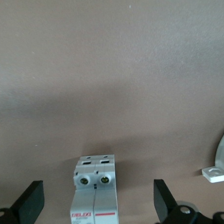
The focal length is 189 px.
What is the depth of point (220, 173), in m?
0.187
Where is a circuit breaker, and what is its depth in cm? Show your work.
Location: (94, 198)
Opposite edges: (74, 195), (116, 192)
Size in the image = √((116 − 74)² + (195 − 192)²) = 42 px
Physical size ≈ 3.6 cm
Depth = focal length × physical size ÷ size in the image = 189 × 3.6 ÷ 42 = 16.2 cm
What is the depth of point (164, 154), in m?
0.200
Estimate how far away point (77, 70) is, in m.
0.183
